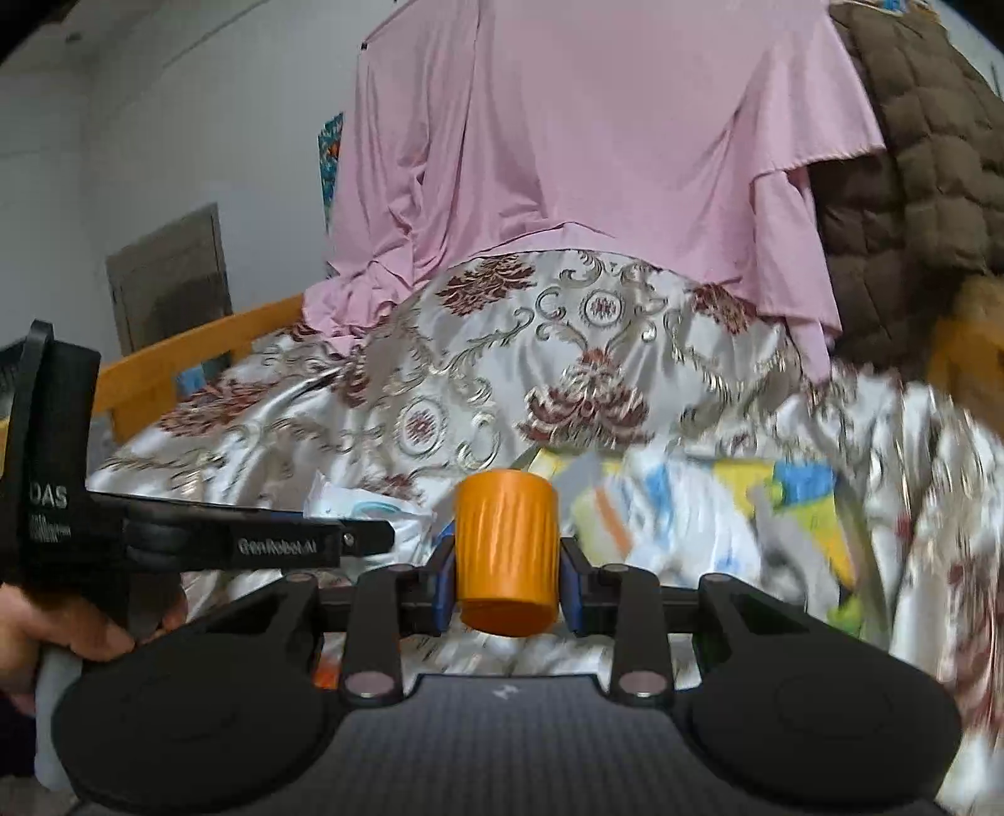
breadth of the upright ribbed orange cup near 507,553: 2.8 cm
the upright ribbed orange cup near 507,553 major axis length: 4.8 cm
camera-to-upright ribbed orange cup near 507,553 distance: 11.7 cm
